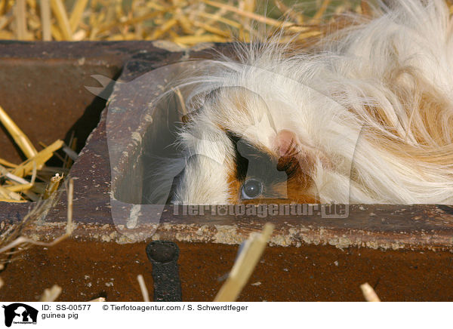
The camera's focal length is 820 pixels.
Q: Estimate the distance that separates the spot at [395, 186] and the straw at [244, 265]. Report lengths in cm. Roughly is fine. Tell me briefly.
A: Just about 15 centimetres.
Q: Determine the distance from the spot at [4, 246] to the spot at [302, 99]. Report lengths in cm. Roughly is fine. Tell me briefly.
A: They're about 21 centimetres apart.
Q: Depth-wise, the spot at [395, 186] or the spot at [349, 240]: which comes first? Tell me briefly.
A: The spot at [349, 240] is in front.
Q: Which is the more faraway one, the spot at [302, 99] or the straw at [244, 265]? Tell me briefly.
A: The more distant is the spot at [302, 99].
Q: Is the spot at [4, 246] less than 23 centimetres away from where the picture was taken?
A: no
